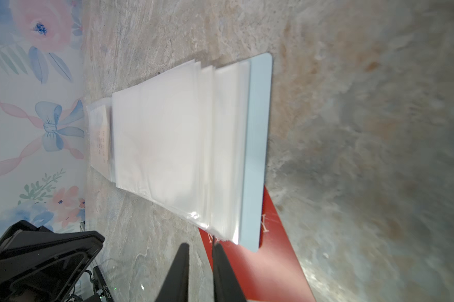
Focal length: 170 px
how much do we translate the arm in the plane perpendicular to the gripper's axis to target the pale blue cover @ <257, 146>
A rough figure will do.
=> Move 4 cm right and 3 cm up to align with the pale blue cover.
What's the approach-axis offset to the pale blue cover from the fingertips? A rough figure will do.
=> I'd say 6 cm.
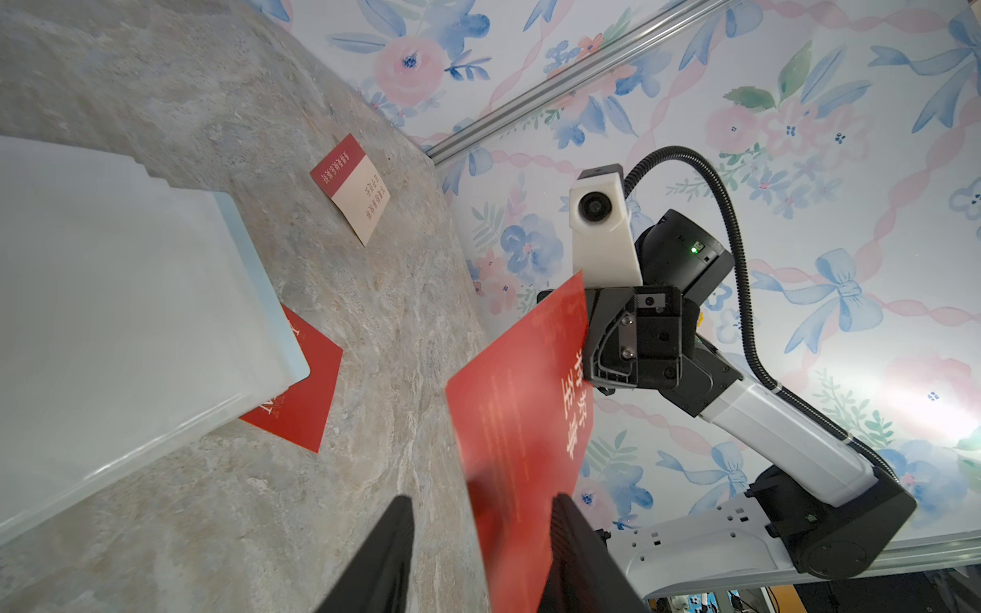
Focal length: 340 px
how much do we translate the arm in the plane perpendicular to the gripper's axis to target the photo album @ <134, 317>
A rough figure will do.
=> Move 19 cm left and 0 cm up to align with the photo album.
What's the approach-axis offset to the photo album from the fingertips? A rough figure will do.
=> I'd say 10 cm.
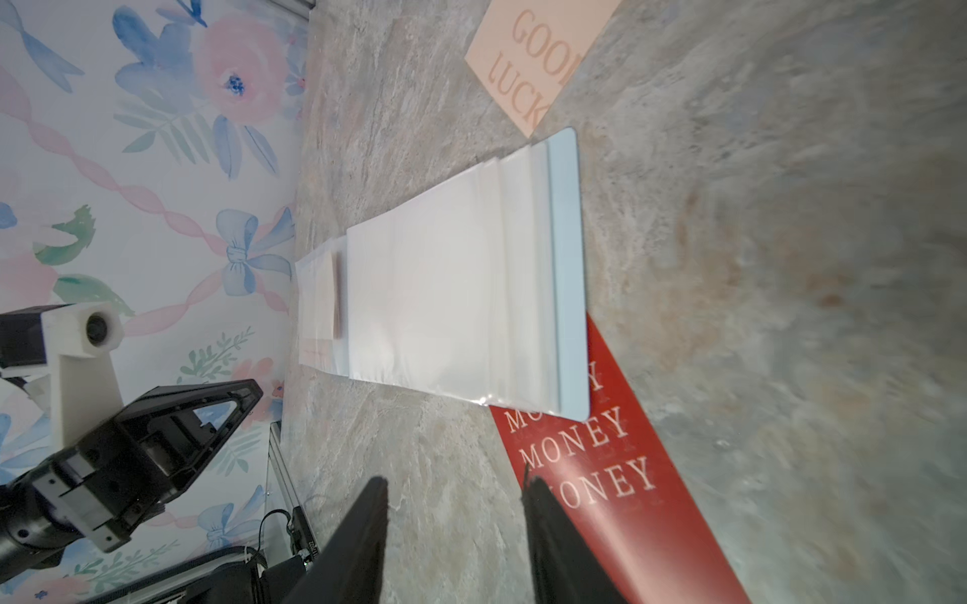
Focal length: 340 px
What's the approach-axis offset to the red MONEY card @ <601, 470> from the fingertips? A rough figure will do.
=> I'd say 6 cm.
